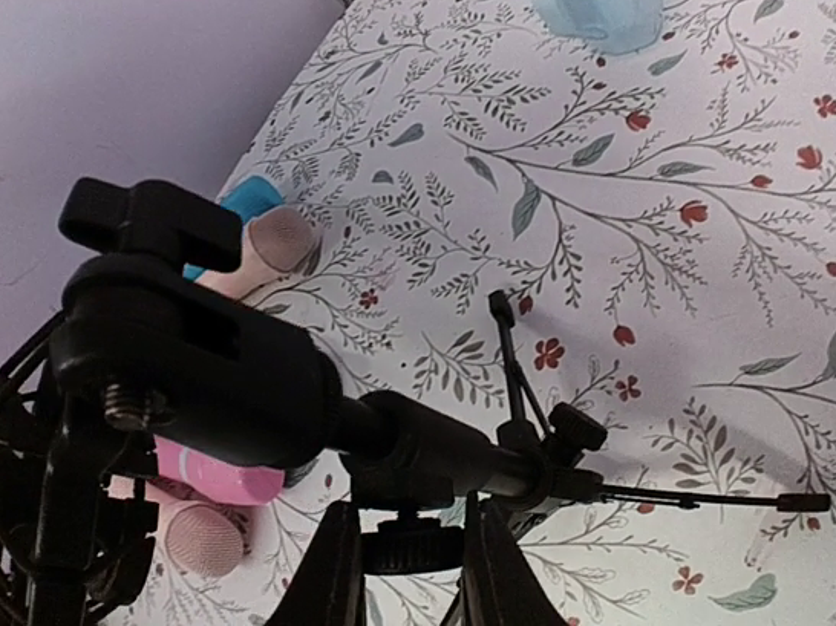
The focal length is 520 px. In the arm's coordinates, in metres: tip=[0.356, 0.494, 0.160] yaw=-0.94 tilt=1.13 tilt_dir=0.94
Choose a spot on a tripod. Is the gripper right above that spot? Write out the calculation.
Tripod: at (147, 354)
Where the gripper would land: (413, 522)
Gap right in the picture: about -0.002 m
Gap up in the picture: about 0.015 m
Picture right, in the arm's axes = (cos(yaw), sin(yaw)) = (cos(-0.94), sin(-0.94)) = (0.590, -0.808)
Picture up, in the arm's axes = (-sin(yaw), cos(yaw)) = (0.808, 0.590)
Move = gap right * picture right + gap up * picture up = -0.002 * (0.590, -0.808) + 0.015 * (0.808, 0.590) = (0.011, 0.010) m
New position = tip + move = (0.356, 0.494) + (0.011, 0.010) = (0.367, 0.504) m
Length of the move = sqrt(0.011^2 + 0.010^2) = 0.015 m
Lined up (within 0.02 m)? 0.015 < 0.02, so yes
